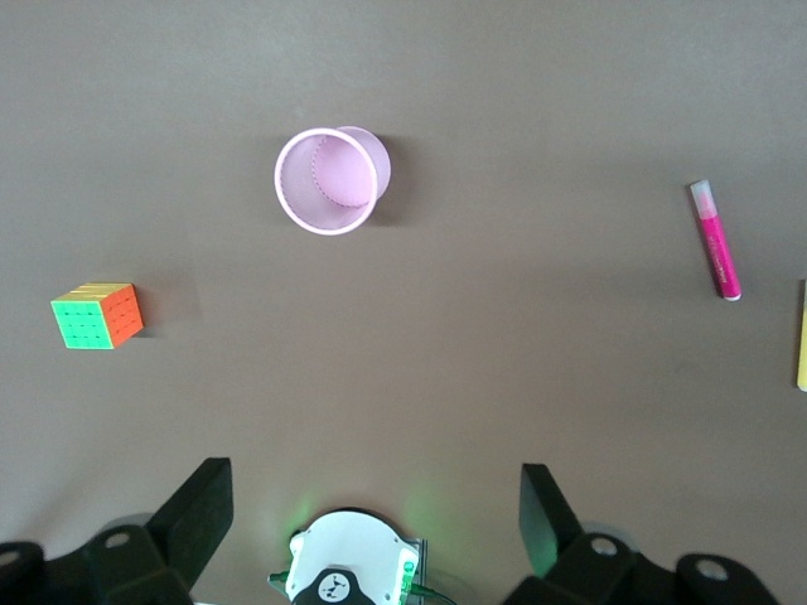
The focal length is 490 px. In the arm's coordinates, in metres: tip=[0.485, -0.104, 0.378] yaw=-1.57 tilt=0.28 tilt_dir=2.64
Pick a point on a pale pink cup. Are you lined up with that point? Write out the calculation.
Pale pink cup: pixel (332, 180)
Where the gripper would land: (445, 249)
Gap right in the picture ≈ -0.116 m
Gap up in the picture ≈ 0.074 m
Picture right, in the arm's axes = (cos(yaw), sin(yaw)) = (cos(-1.57), sin(-1.57)) = (0.001, -1.000)
Picture up, in the arm's axes = (-sin(yaw), cos(yaw)) = (1.000, 0.001)
Move = gap right * picture right + gap up * picture up = -0.116 * (0.001, -1.000) + 0.074 * (1.000, 0.001) = (0.074, 0.116) m
Target = tip + move = (0.485, -0.104) + (0.074, 0.116) = (0.559, 0.012) m
Distance to move = sqrt(0.074^2 + 0.116^2) = 0.138 m
Lined up (within 0.02 m)? 0.138 >= 0.02, so no
